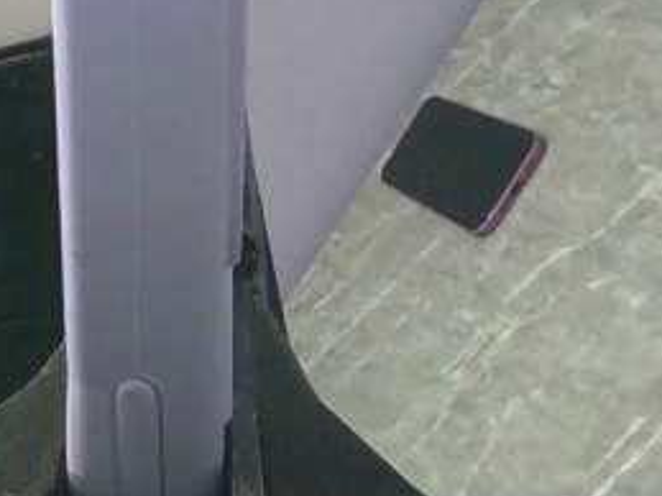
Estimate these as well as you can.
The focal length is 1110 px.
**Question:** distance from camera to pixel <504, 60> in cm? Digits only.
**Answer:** 75.2

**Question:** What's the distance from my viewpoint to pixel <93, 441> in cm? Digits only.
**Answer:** 8.4

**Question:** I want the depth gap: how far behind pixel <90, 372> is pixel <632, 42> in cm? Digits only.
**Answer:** 56.6

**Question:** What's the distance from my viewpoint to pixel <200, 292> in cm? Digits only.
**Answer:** 8.2

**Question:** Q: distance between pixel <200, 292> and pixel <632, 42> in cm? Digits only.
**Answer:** 60.8

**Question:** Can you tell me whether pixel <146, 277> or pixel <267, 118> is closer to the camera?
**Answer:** pixel <146, 277>

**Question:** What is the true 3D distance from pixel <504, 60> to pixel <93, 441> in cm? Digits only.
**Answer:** 69.6

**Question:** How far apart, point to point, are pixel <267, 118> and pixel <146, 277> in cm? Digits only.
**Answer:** 74.7

